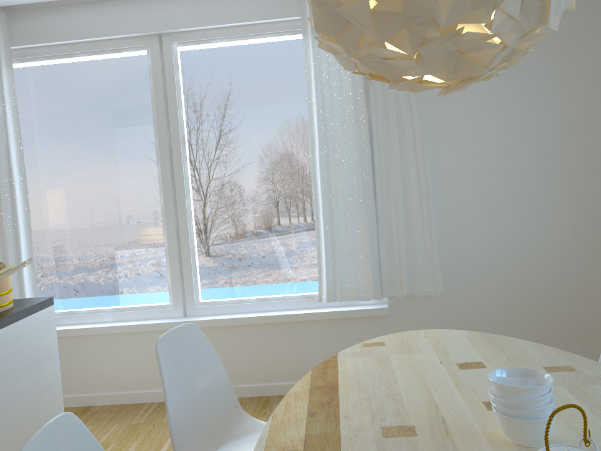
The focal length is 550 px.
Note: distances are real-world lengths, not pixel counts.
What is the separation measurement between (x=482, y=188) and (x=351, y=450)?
2480 mm

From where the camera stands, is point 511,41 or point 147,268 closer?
point 511,41

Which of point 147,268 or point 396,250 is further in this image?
point 147,268

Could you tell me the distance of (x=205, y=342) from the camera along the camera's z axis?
7.21ft

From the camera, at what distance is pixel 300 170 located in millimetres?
3670

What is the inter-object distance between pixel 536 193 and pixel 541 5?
2.67 meters

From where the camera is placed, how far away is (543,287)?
3.56 meters

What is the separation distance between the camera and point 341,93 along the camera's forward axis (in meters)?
3.45

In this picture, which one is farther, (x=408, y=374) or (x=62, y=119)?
(x=62, y=119)

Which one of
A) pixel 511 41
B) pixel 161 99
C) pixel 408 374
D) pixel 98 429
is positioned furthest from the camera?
pixel 161 99

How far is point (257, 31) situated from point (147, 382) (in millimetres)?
2469

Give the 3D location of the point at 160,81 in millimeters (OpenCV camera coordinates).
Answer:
(-942, -971, 3638)

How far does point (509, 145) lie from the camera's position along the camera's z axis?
11.5ft

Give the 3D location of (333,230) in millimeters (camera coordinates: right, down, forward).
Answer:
(214, 29, 3550)

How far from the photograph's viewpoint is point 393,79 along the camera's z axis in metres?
1.23

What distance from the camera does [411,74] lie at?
120cm

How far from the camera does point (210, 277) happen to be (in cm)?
377

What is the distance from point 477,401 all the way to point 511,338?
63 centimetres

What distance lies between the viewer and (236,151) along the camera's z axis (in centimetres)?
368

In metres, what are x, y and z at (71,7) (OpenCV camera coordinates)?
(-1.53, -1.45, 3.57)

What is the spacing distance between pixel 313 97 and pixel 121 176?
1.42 m

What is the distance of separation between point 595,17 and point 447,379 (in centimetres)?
275

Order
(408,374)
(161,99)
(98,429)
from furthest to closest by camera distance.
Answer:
(161,99) → (98,429) → (408,374)
